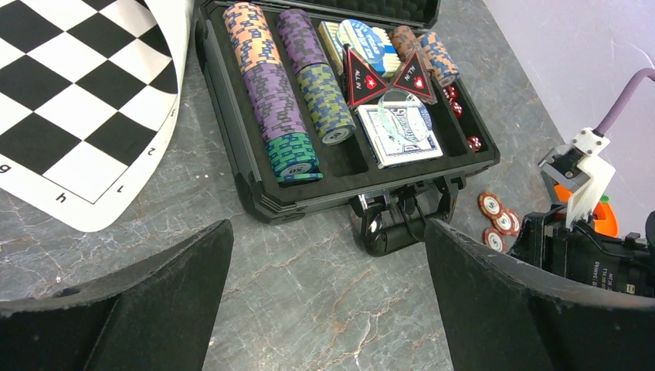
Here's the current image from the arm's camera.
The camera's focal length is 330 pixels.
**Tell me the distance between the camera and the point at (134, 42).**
30.2 cm

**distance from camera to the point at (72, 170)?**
23.9 cm

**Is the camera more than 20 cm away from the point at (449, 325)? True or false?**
false

